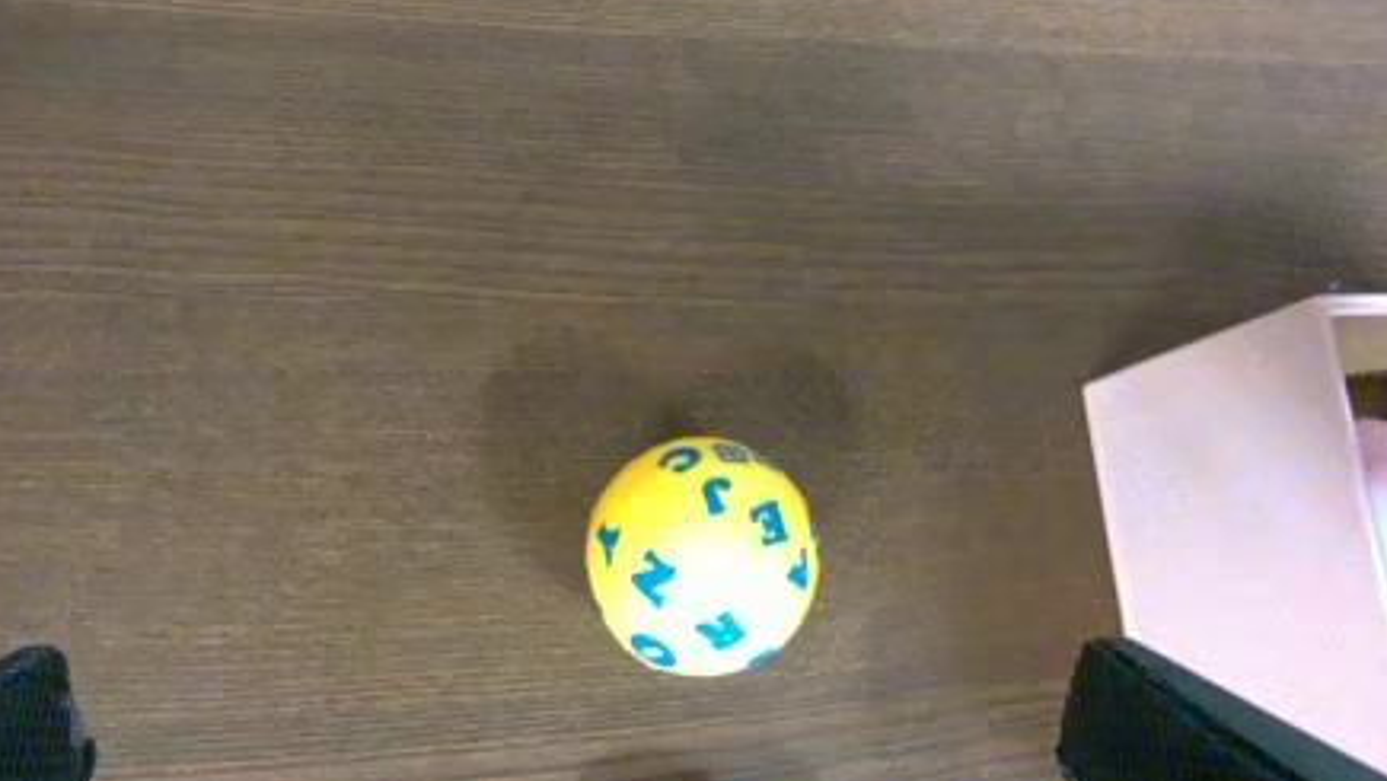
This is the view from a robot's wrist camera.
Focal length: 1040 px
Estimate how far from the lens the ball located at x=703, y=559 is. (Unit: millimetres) About 270 mm.
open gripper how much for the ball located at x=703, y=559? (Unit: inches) 2.5 in, roughly.
